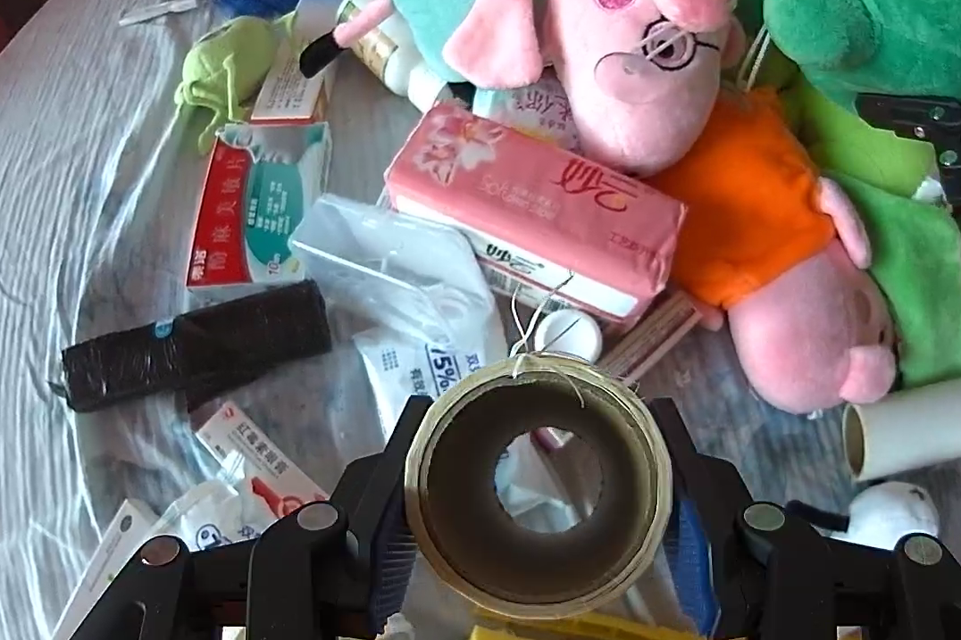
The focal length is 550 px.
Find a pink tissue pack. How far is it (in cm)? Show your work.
Pixel: (551, 220)
Edge pixels: (393, 160), (667, 278)
Size in pixels = √((667 - 393)² + (278 - 160)²) = 298 px
True size ≈ 11.7 cm
Distance from the camera = focal length · true size / size in pixels = 550 · 11.7 / 298 = 21.6 cm
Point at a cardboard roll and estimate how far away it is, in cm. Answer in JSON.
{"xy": [516, 570], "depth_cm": 8.8}
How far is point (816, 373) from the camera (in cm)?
23.3
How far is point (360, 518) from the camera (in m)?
0.08
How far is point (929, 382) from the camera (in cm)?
25.6
